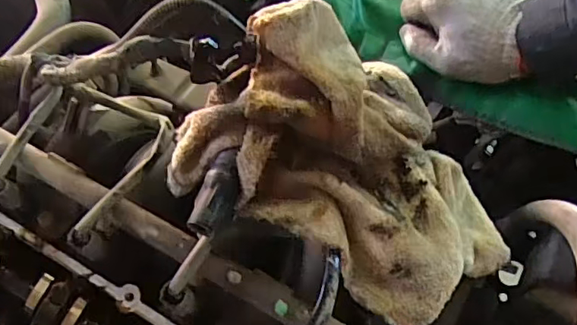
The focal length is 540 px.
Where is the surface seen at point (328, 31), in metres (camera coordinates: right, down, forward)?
(0.027, -0.092, 0.384)

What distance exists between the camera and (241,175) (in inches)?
13.93

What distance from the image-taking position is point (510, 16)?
515mm

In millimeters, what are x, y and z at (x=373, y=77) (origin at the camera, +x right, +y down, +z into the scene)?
(63, -64, 416)

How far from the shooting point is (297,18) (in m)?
0.360

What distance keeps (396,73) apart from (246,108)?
0.148 metres

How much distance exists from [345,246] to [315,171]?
0.179 ft

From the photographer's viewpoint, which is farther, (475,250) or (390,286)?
(475,250)

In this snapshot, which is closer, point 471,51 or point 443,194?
point 443,194

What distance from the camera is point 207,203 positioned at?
1.132ft

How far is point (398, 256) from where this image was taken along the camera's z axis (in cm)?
35.1

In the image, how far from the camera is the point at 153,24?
360 mm

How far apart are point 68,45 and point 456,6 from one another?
14.66 inches

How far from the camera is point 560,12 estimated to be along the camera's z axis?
0.468 metres

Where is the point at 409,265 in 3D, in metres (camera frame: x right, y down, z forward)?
(0.075, 0.065, 0.350)

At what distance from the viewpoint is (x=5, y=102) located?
0.526 m

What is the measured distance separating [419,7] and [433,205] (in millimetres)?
251

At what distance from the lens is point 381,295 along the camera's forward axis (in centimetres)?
35.0

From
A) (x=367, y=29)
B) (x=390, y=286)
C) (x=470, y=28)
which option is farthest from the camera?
(x=367, y=29)

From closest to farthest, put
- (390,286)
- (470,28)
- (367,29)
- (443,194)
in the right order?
(390,286), (443,194), (470,28), (367,29)

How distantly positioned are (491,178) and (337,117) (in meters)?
0.330

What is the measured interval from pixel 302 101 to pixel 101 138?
0.197 metres

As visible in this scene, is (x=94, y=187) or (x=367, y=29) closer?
(x=94, y=187)
